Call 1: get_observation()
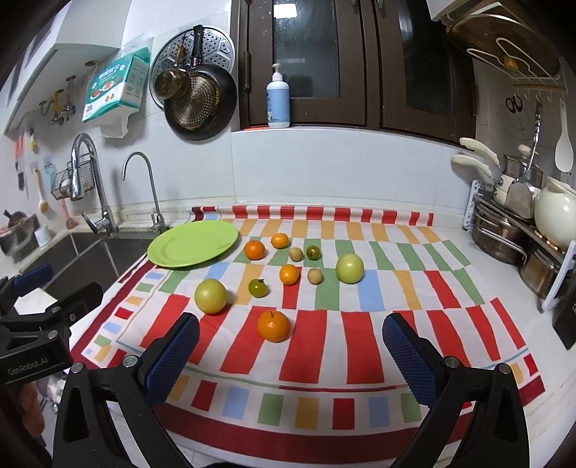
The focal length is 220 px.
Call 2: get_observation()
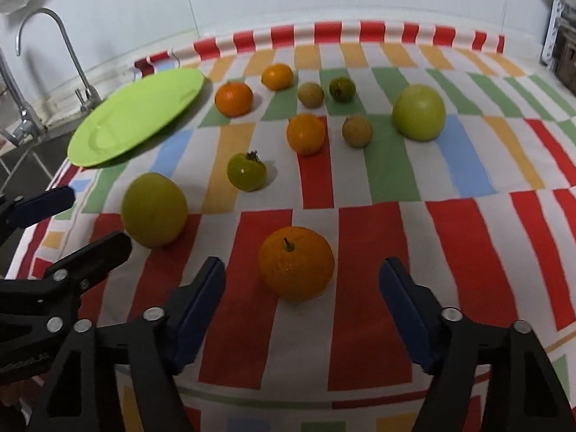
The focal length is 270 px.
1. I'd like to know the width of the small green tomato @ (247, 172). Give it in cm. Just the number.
3.0
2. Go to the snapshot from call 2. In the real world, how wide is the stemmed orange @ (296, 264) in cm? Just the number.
3.9
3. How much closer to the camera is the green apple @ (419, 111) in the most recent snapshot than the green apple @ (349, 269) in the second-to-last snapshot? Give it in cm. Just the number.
15.2
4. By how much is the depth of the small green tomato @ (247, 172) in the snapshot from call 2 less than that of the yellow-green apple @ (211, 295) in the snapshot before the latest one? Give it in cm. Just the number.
9.9
